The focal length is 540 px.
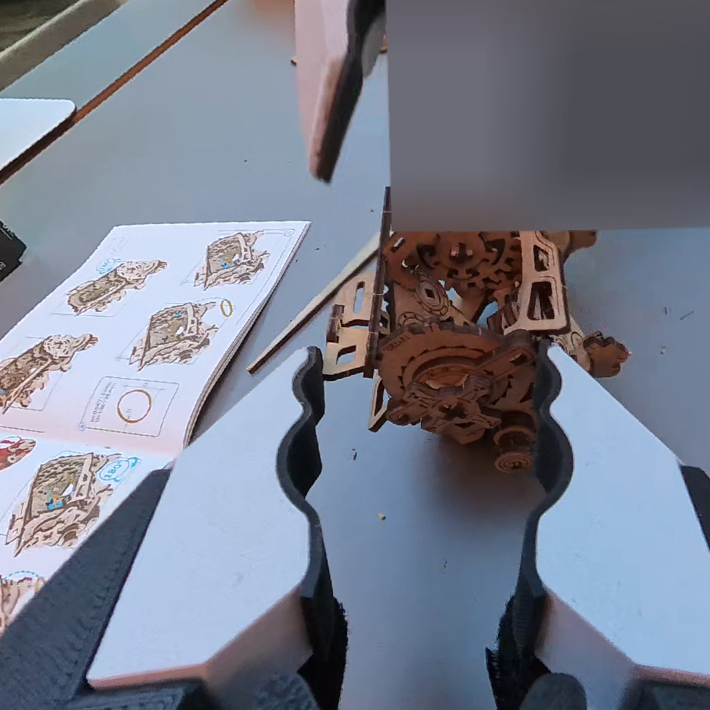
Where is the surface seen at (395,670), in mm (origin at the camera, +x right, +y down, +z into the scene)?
(13, 95, 153)

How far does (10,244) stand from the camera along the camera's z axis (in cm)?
37.9

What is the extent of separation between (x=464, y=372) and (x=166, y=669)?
10.1 centimetres

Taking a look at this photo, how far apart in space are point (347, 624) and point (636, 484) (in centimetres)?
11.9

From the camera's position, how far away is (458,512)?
0.583ft

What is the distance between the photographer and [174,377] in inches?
10.08

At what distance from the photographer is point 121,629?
69 mm

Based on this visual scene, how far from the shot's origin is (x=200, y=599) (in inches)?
2.82

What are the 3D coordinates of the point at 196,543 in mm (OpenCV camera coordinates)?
(-22, 28, 80)

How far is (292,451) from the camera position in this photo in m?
0.100

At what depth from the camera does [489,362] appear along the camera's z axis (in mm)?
139

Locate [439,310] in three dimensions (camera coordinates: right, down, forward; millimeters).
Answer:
(26, -13, 160)

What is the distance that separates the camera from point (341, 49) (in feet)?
0.420

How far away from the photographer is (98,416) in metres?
0.259
